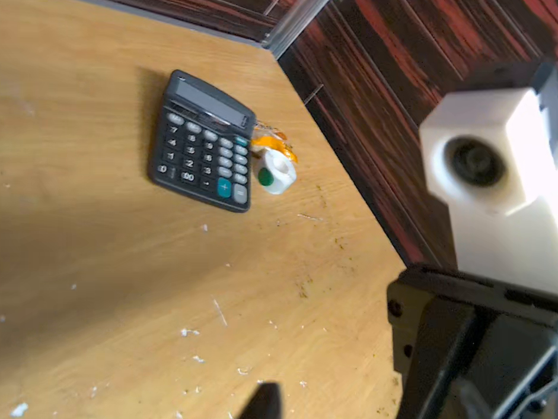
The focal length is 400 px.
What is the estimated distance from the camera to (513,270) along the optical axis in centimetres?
14.3

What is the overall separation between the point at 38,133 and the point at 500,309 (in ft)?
1.314

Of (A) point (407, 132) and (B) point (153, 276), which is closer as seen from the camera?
(B) point (153, 276)

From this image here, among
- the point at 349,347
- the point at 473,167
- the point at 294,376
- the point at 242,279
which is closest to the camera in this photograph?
the point at 473,167

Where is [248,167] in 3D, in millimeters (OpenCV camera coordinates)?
(-33, -50, 523)

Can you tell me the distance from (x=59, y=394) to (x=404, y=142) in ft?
1.968

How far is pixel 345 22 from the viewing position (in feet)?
2.456

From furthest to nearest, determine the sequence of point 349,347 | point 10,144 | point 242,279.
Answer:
point 349,347 → point 242,279 → point 10,144

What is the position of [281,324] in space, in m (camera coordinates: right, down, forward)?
(0.009, 0.116, 0.451)

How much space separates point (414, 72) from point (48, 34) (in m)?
0.532

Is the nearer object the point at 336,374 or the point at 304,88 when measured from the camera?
the point at 336,374

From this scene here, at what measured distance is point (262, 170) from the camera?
54.7 cm

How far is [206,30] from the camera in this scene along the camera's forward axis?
2.347 ft

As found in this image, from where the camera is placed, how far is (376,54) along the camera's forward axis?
720mm

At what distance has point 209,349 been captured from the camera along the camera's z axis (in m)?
0.385

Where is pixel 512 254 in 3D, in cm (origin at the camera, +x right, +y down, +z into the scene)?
(8.9, 1.7, 13.9)

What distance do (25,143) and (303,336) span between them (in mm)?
313

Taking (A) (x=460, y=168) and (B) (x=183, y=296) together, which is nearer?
(A) (x=460, y=168)

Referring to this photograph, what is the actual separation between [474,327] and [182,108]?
42.8 centimetres

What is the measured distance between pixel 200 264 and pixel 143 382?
0.116 metres

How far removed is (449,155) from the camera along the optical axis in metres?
0.120

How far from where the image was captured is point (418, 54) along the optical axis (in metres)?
0.671

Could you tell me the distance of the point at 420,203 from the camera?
712 millimetres
